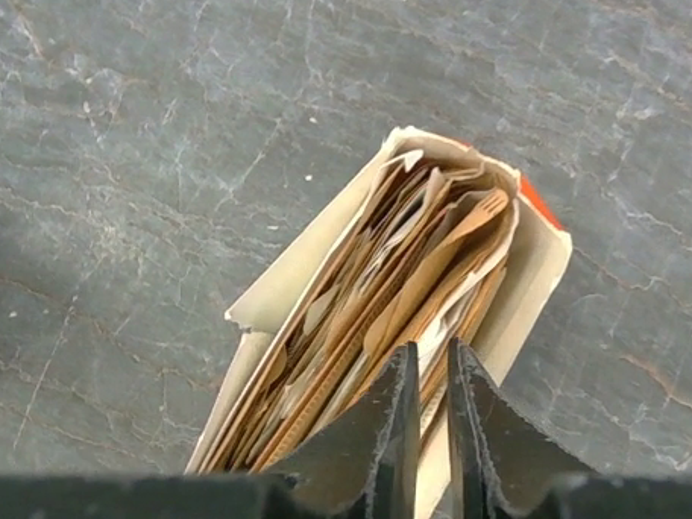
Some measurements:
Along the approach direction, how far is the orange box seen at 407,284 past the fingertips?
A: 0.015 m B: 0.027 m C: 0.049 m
B
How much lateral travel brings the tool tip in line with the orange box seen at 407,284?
0.007 m to the left
